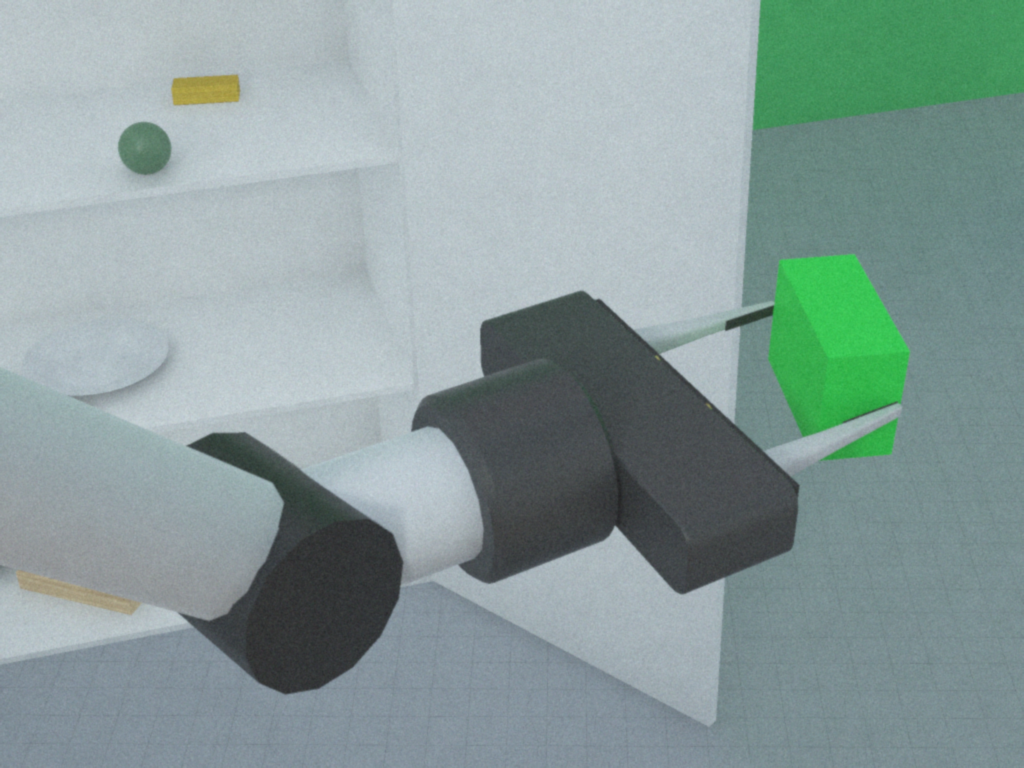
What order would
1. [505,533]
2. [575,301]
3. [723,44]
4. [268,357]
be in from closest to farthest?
1. [505,533]
2. [575,301]
3. [723,44]
4. [268,357]

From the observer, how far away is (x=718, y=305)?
155.4 centimetres

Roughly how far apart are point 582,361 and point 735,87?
34.92 inches

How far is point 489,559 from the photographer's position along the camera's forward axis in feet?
1.791

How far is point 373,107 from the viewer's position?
1.866 metres

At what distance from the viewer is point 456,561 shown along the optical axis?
550 millimetres

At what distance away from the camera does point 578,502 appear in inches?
21.43

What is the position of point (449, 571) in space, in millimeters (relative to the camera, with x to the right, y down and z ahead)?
(-80, 241, 2047)

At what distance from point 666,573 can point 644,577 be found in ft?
4.183

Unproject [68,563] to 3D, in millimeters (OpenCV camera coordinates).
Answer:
(-119, 48, 427)

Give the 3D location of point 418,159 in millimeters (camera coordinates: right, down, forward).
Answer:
(-102, -245, 1740)

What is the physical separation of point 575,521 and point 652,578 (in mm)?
1269

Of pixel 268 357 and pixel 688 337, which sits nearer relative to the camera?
pixel 688 337

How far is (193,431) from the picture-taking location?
222.0 cm

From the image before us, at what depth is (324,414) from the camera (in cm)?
226.3

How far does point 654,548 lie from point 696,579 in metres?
0.020

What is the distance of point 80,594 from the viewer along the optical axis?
2.040 meters

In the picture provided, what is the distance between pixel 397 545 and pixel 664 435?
0.104m

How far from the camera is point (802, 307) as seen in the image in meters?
0.610

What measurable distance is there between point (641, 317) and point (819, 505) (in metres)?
0.684

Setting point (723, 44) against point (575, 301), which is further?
point (723, 44)

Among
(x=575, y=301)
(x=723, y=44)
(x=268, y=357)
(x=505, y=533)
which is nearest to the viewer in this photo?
(x=505, y=533)
